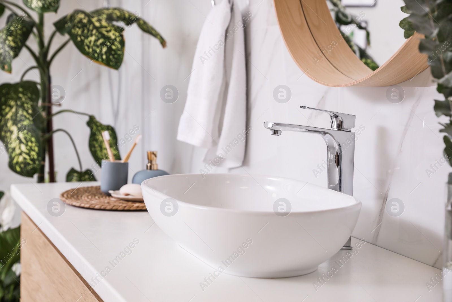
| the ceramic sink rim depth from viewpoint (centimeters) | 106 |
| the woven rattan placemat depth from viewpoint (centimeters) | 163 |
| the toothbrush near (x=107, y=145) depth from viewpoint (centimeters) | 176 |
| the soap dispenser pump depth from viewpoint (centimeters) | 176 |
| the surface at (x=304, y=141) depth from viewpoint (centimeters) | 148 |
